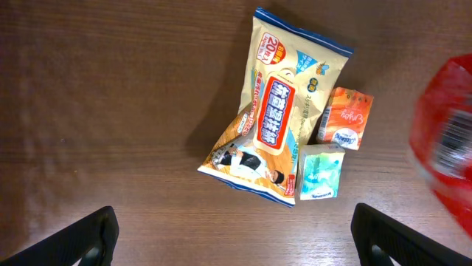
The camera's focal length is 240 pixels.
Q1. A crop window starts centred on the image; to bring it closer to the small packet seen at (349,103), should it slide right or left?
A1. right

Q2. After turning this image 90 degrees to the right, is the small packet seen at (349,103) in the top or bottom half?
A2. bottom

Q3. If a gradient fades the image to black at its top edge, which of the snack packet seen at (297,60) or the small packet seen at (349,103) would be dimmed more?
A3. the snack packet

